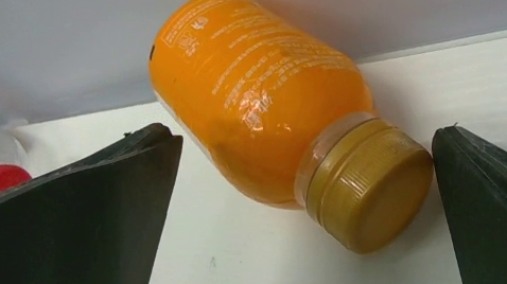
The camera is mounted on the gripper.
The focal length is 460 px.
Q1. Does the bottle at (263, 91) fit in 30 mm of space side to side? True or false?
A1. false

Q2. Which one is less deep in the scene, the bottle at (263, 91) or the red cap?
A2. bottle

